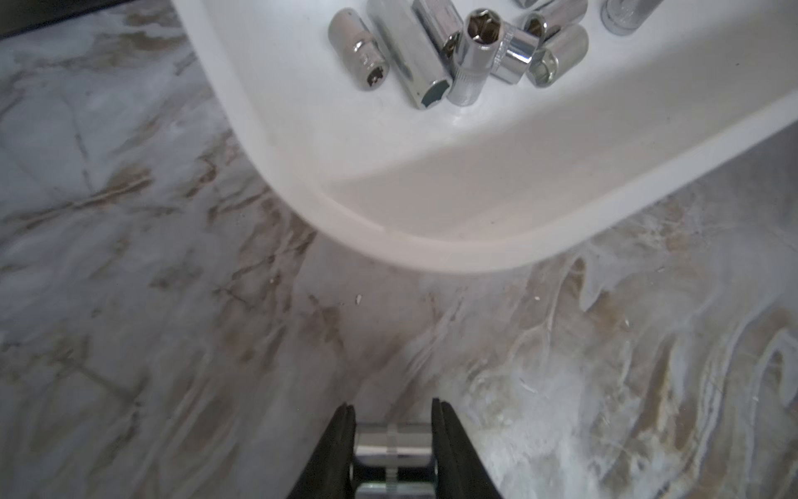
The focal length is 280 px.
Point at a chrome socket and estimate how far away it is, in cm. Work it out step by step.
Pixel: (350, 37)
Edges: (342, 59), (375, 39)
Size in the image = √((375 - 342)² + (59 - 39)²) = 39 px
Real size ≈ 1.6 cm
Depth = focal length · real size / size in the image = 280 · 1.6 / 39 = 11.5 cm
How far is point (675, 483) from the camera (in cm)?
11.2
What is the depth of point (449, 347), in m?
0.113
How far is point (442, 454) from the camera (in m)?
0.071
